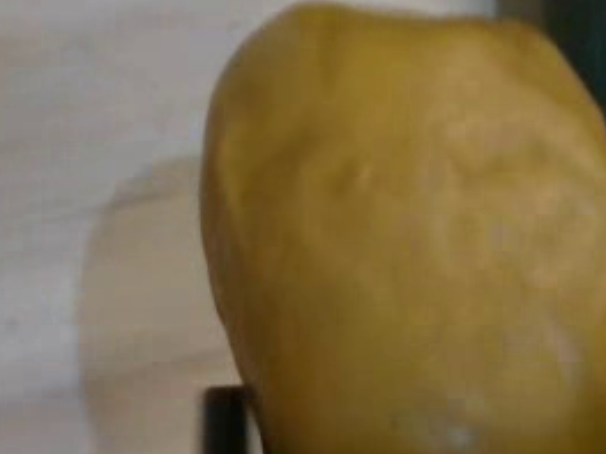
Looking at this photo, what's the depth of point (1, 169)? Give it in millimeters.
267 mm
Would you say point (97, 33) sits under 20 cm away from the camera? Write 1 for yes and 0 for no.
0
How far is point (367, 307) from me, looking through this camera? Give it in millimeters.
153 mm
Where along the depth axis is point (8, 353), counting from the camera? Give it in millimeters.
263 mm
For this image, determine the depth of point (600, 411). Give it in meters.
0.155 m
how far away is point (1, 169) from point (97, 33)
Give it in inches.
1.3 in
